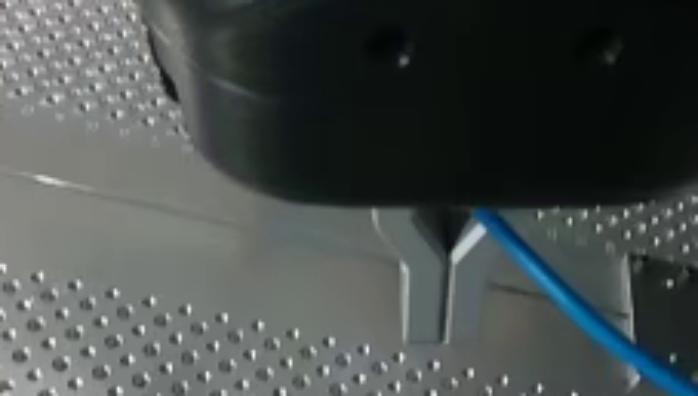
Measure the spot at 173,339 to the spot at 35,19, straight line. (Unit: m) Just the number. 0.278
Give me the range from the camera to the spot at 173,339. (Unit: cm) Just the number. 49.7
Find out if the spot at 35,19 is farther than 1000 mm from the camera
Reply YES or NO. NO
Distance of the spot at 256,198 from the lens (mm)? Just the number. 577
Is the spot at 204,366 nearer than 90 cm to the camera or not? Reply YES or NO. YES
